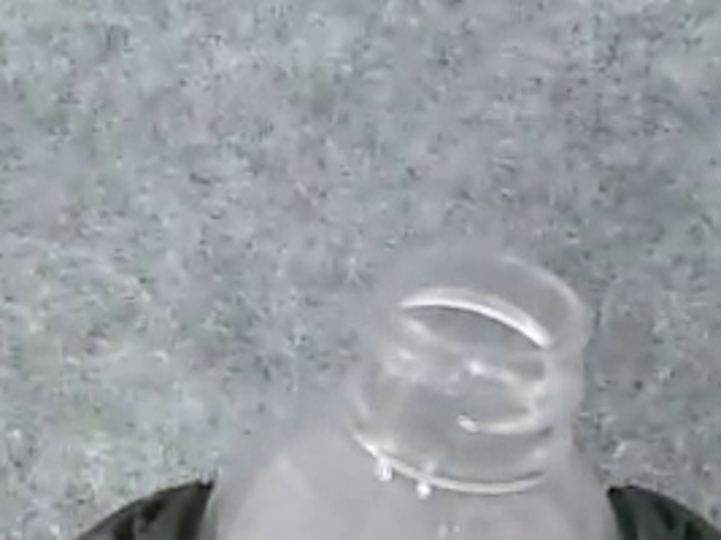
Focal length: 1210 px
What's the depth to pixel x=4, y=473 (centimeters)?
21.9

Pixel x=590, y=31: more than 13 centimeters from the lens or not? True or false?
True

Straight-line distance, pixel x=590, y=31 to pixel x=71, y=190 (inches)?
4.1

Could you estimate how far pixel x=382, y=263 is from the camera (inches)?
8.8

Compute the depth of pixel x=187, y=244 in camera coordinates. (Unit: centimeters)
23.0

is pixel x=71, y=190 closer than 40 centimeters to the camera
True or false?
True

